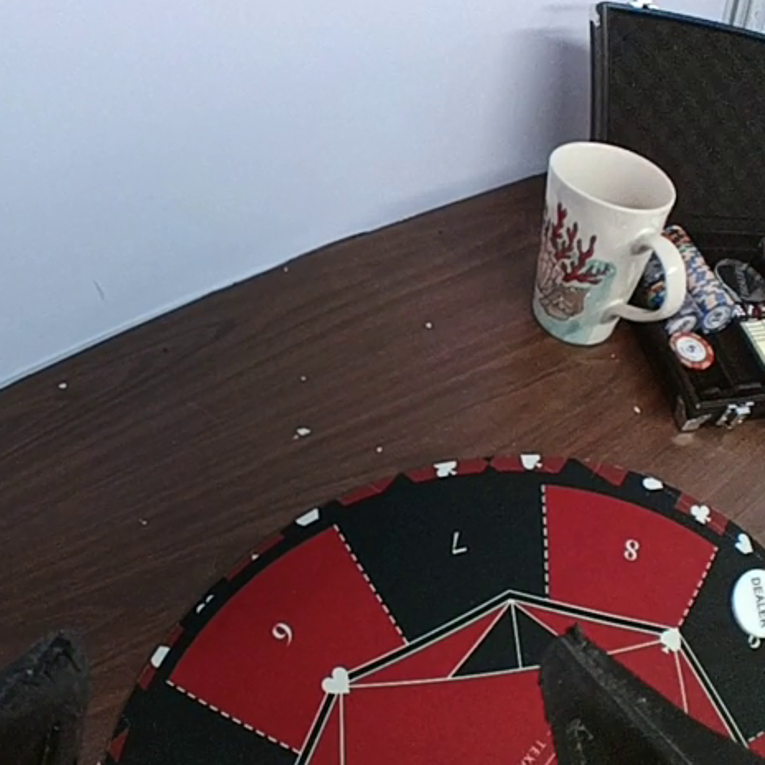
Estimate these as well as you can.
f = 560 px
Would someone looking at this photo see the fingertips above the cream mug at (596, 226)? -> No.
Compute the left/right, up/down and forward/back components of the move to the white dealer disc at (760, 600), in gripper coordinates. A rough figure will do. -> 290 mm right, 149 mm down and 120 mm forward.
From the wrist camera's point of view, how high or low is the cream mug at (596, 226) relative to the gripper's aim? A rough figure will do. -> 48 mm up.
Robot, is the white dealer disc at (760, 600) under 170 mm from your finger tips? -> No.
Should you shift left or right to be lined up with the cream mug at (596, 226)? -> Right.
